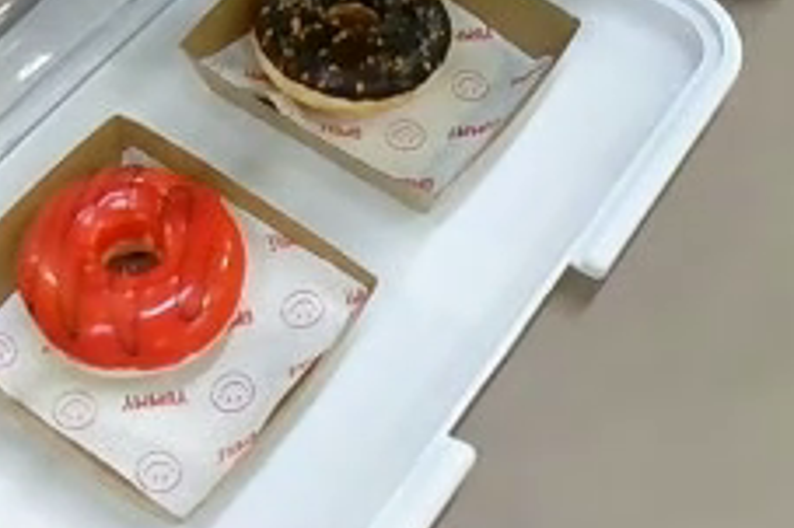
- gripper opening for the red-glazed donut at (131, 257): 0.089 meters
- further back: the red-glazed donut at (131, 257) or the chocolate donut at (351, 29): The chocolate donut
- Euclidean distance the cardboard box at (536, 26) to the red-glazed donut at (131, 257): 0.229 meters
